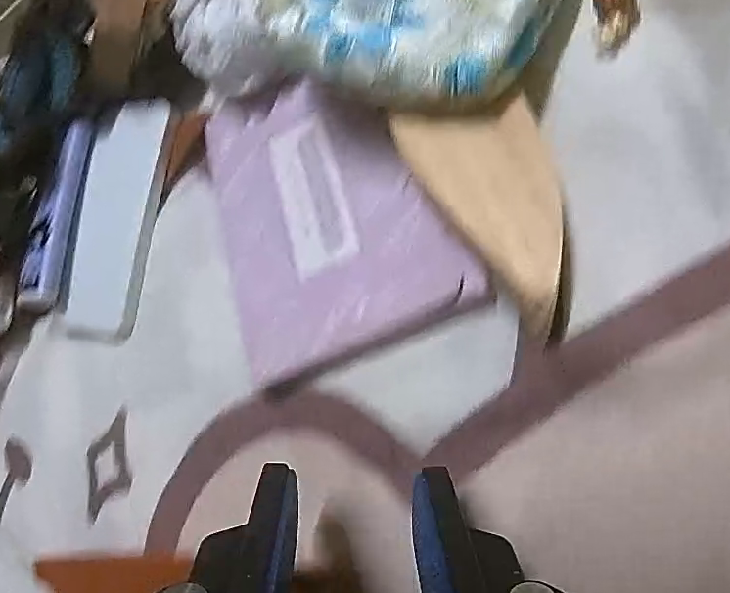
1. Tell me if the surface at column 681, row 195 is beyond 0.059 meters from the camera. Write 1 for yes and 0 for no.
1
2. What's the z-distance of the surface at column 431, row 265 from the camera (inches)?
Roughly 5.4 inches
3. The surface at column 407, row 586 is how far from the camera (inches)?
Roughly 4.9 inches
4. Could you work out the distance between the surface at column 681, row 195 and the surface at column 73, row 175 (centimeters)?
Roughly 19.1 centimeters
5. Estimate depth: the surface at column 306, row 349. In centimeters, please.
Roughly 14.7 centimeters
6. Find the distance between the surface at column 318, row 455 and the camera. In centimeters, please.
Roughly 14.4 centimeters
